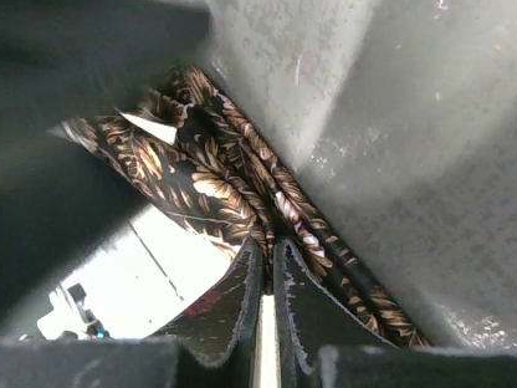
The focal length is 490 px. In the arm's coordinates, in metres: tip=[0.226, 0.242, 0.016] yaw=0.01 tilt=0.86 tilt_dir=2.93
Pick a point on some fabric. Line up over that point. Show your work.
Fabric: at (218, 182)
Where the gripper would land: (286, 237)
Offset right in the picture ≈ -0.012 m
Offset up in the picture ≈ 0.024 m
Picture right, in the arm's axes = (cos(yaw), sin(yaw)) = (cos(0.01), sin(0.01)) = (1.000, 0.010)
Picture up, in the arm's axes = (-sin(yaw), cos(yaw)) = (-0.010, 1.000)
Move = offset right × picture right + offset up × picture up = -0.012 × (1.000, 0.010) + 0.024 × (-0.010, 1.000) = (-0.012, 0.024) m
New position = tip + move = (0.226, 0.242) + (-0.012, 0.024) = (0.214, 0.266) m
Distance to move = √((-0.012)² + 0.024²) = 0.027 m
Lined up already (within 0.02 m)? 0.027 ≥ 0.02, so no
